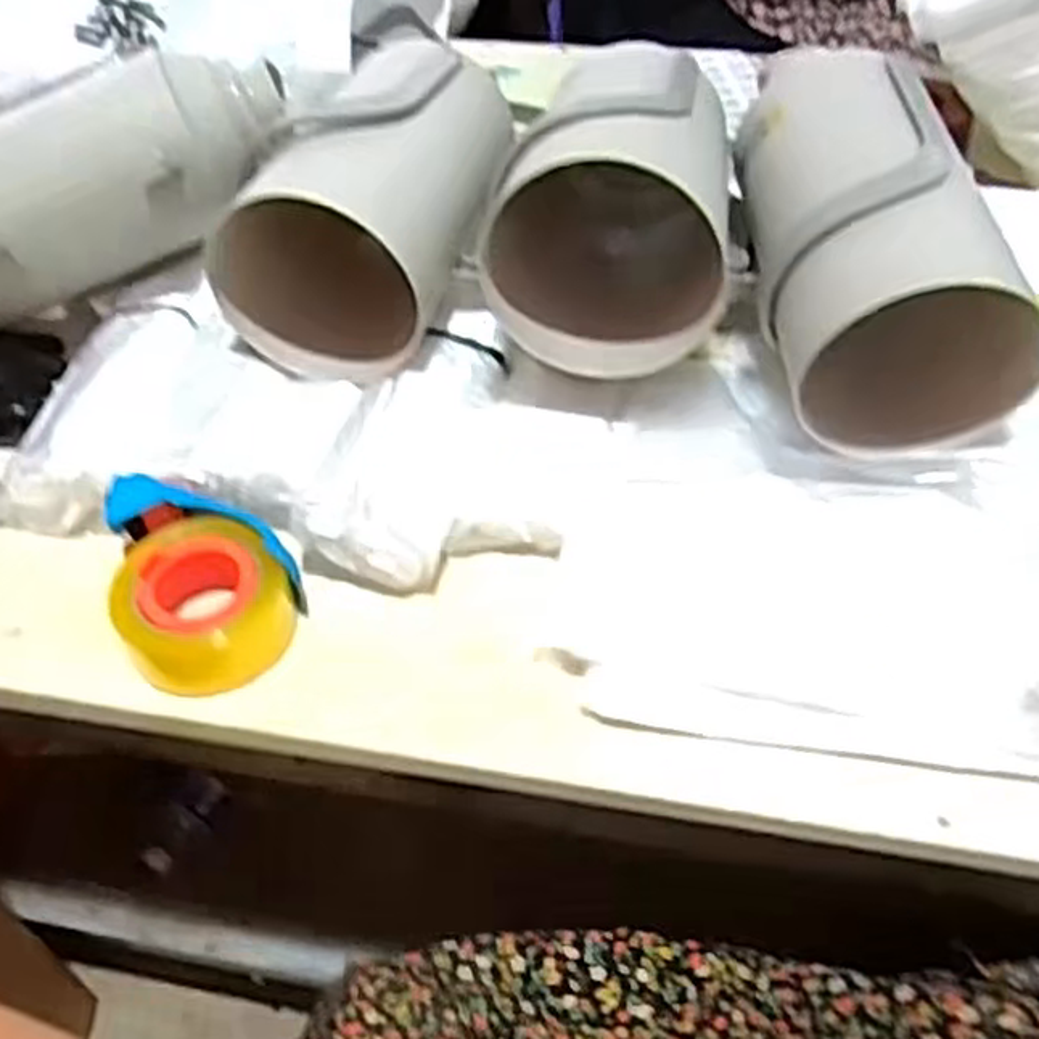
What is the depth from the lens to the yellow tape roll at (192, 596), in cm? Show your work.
Edges: (107, 607), (298, 607)
True size across the line of sight ≈ 12.2 cm
Size in the image = 298 - 107 = 191 px
Focal length ≈ 1070 px
Distance from the camera = focal length * true size / size in the image = 1070 * 12.2 / 191 = 68.3 cm
